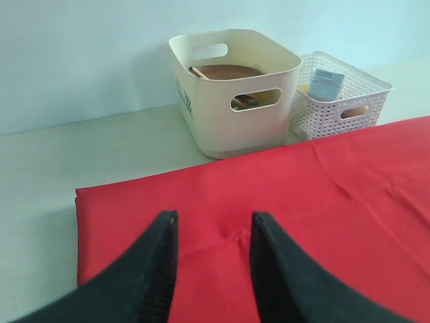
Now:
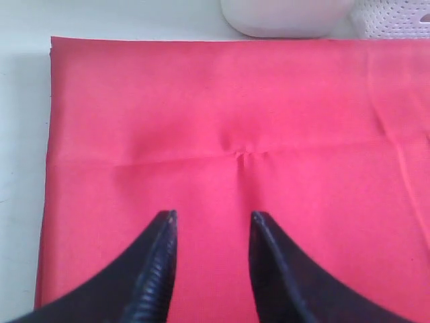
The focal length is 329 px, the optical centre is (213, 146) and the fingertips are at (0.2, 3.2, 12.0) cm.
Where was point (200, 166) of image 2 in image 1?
[207, 255]
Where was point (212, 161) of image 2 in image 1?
[216, 249]
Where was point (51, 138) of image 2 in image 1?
[79, 260]
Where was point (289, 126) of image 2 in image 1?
[272, 210]
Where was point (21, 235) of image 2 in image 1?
out of view
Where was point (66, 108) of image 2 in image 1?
[90, 237]
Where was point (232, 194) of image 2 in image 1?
[237, 269]
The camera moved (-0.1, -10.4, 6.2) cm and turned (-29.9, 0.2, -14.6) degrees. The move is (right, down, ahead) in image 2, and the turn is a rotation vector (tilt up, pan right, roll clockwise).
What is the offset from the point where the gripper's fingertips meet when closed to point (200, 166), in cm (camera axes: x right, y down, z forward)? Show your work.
Match in image 1: (207, 255)
Lens distortion: small
With the camera's turn undone = (207, 255) rotated by (29.9, -0.2, 14.6) degrees = (201, 75)
Disparity in y = 75 − 166 = -91 px
Pixels from centre = 75 − 146 = -71 px
Depth = (focal length × move down − pixels from centre × move ahead) ÷ disparity = (329 × (-10.4) − (-71) × 6.2) ÷ (-91) = (-3421.6 − (-440.2)) ÷ (-91) = -2981.4 ÷ (-91) = 32.8 cm
Right of the camera = (x − centre x) × depth ÷ focal length = (200 − 213) × 32.8 ÷ 329 = -1.3 cm
Down from the camera = (y − centre y) × depth ÷ focal length = (166 − 146) × 32.8 ÷ 329 = 2.0 cm
Offset = (right, down, depth) − fingertips = (-1.3, 2.0, 32.8) − (0.2, 3.2, 12.0) = (-1.5, -1.2, 20.8) cm
Would the fingertips close on that exact spot? no
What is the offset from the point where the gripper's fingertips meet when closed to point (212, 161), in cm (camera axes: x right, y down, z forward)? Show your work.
Match in image 1: (216, 249)
Lens distortion: small
With the camera's turn undone = (216, 249) rotated by (29.9, -0.2, 14.6) degrees = (211, 72)
Disparity in y = 72 − 161 = -89 px
Pixels from centre = 72 − 146 = -74 px
Depth = (focal length × move down − pixels from centre × move ahead) ÷ disparity = (329 × (-10.4) − (-74) × 6.2) ÷ (-89) = (-3421.6 − (-458.8)) ÷ (-89) = -2962.8 ÷ (-89) = 33.3 cm
Right of the camera = (x − centre x) × depth ÷ focal length = (212 − 213) × 33.3 ÷ 329 = -0.1 cm
Down from the camera = (y − centre y) × depth ÷ focal length = (161 − 146) × 33.3 ÷ 329 = 1.5 cm
Offset = (right, down, depth) − fingertips = (-0.1, 1.5, 33.3) − (0.2, 3.2, 12.0) = (-0.3, -1.7, 21.3) cm
Would the fingertips close on that exact spot? no
